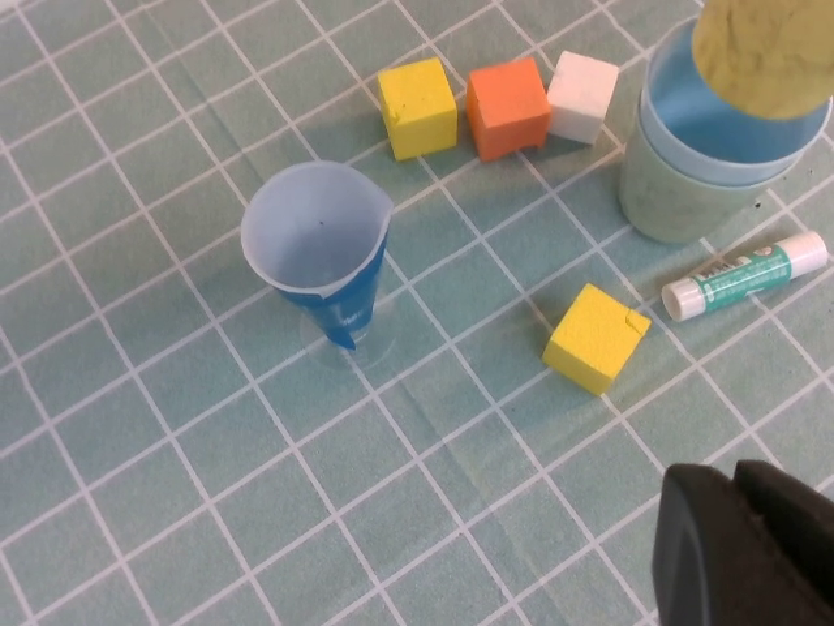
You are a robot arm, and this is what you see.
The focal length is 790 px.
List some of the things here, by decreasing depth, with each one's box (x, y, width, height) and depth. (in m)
- white cube: [547, 51, 72, 92]; 0.424 m
- yellow cube: [378, 57, 79, 103]; 0.414 m
- orange cube: [467, 57, 84, 105]; 0.411 m
- lip balm tube: [662, 232, 167, 89]; 0.400 m
- yellow cube: [542, 284, 110, 111]; 0.373 m
- blue plastic cup: [241, 162, 153, 189]; 0.342 m
- blue plastic cup: [639, 18, 192, 168]; 0.326 m

